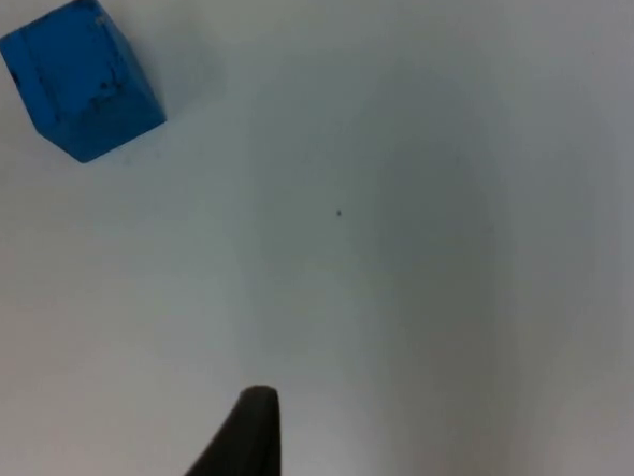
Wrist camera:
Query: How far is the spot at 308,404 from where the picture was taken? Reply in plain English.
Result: In camera coordinates, the spot at 308,404 has a depth of 30.8 cm.
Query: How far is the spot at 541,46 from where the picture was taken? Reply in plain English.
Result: In camera coordinates, the spot at 541,46 has a depth of 33.4 cm.
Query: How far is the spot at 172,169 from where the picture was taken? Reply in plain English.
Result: In camera coordinates, the spot at 172,169 has a depth of 33.5 cm.
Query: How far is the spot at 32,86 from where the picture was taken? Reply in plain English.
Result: In camera coordinates, the spot at 32,86 has a depth of 29.4 cm.
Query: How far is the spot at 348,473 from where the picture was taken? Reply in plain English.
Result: In camera coordinates, the spot at 348,473 has a depth of 30.1 cm.
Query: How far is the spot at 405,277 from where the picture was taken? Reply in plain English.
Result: In camera coordinates, the spot at 405,277 has a depth of 31.7 cm.
